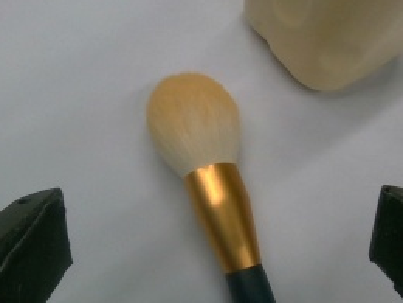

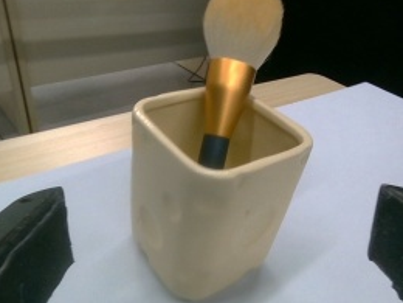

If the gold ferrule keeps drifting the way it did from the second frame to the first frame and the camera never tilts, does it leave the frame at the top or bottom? bottom
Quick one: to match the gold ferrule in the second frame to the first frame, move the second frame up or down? down
